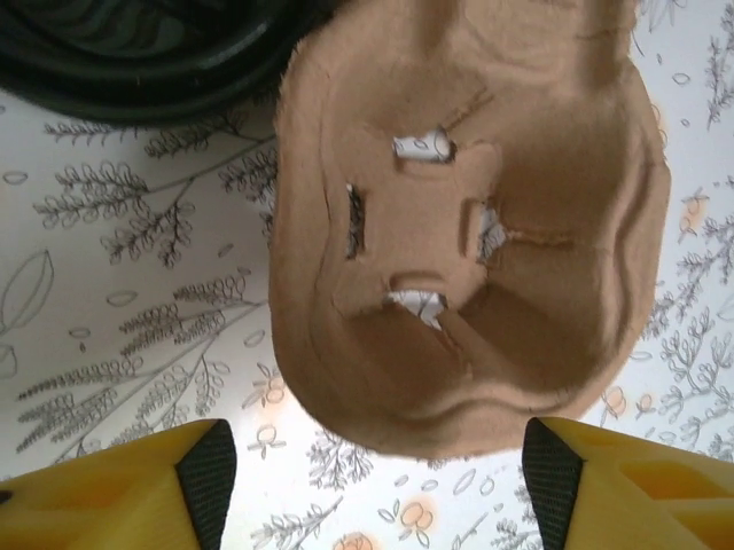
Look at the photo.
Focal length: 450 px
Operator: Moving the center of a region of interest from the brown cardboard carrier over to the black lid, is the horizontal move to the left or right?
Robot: left
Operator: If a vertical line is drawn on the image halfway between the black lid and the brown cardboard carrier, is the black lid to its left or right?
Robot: left
